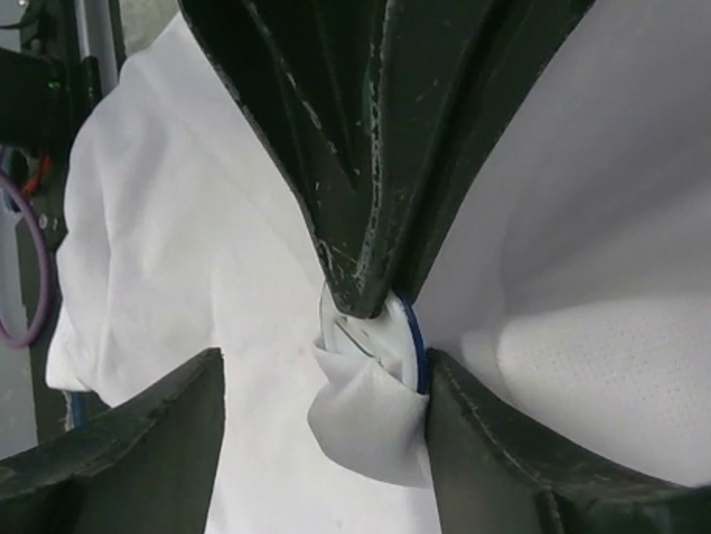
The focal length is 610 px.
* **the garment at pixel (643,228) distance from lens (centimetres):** 16.8
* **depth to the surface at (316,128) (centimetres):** 12.2
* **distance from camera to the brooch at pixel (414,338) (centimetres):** 13.0
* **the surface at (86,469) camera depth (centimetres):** 7.6
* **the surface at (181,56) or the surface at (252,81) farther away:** surface at (181,56)
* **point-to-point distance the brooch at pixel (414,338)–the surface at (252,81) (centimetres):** 6.2
